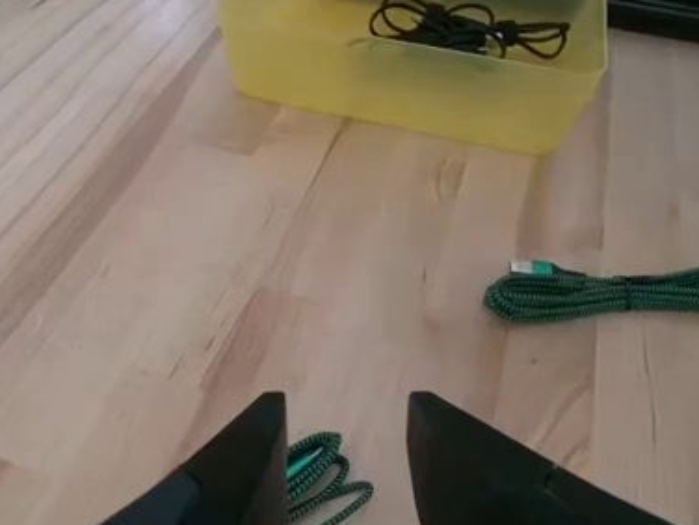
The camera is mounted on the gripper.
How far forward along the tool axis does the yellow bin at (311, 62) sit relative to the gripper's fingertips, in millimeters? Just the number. 353
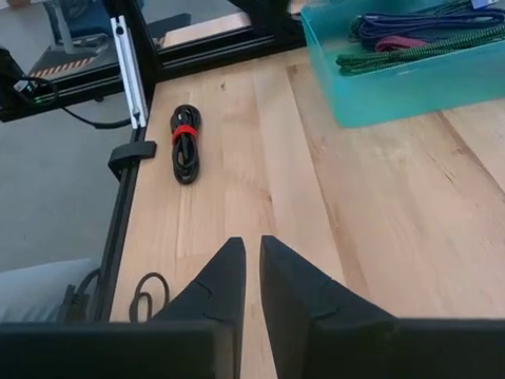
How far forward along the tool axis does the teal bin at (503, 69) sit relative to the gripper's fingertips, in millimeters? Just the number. 238
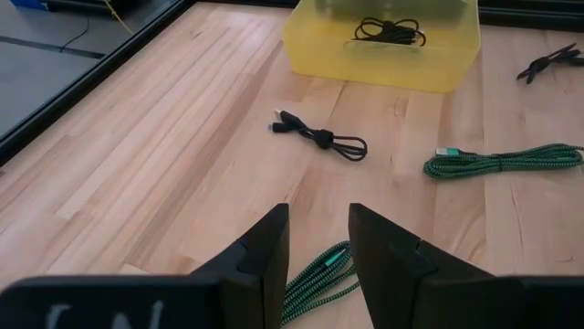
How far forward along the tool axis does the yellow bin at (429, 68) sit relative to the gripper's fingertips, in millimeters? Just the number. 305
